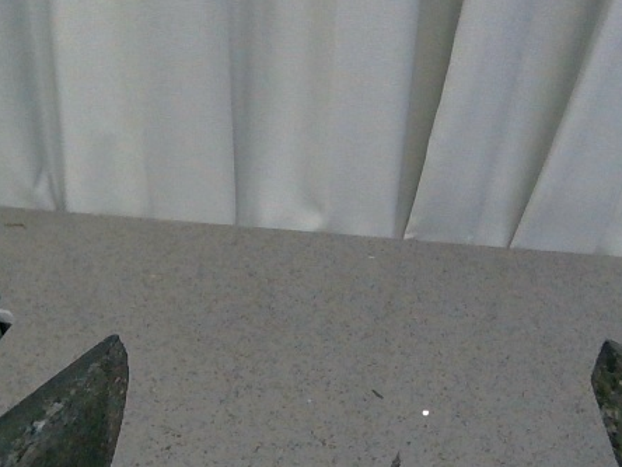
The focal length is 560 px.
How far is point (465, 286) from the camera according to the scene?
0.591m

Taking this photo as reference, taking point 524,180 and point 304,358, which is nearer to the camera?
point 304,358

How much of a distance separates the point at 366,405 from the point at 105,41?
0.428 m

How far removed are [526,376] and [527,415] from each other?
1.79 inches

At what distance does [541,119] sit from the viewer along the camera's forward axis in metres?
0.599

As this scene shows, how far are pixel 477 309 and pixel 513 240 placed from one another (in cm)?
14.5

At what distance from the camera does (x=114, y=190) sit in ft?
2.134

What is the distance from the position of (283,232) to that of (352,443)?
0.305m

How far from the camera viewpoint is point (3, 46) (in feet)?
1.873

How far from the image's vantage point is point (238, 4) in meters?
0.550

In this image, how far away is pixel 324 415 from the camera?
43.1cm

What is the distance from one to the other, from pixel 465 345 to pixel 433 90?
263 mm

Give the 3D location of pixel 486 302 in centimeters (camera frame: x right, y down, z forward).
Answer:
(18.0, 7.1, 57.2)

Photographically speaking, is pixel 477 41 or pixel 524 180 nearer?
pixel 477 41

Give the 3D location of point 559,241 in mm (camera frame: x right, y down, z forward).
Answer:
(292, 10, 659)

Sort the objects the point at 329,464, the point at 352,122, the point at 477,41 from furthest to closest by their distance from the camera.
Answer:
the point at 352,122 > the point at 477,41 > the point at 329,464

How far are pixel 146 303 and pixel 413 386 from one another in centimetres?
26.2

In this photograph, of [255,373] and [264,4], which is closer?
[255,373]

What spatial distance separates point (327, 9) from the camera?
1.775ft

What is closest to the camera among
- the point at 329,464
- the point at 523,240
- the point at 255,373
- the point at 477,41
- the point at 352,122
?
the point at 329,464

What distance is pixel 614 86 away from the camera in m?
0.554

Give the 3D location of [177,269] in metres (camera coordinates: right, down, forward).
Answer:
(-0.140, 0.038, 0.583)

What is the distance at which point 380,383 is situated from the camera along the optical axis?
1.523ft
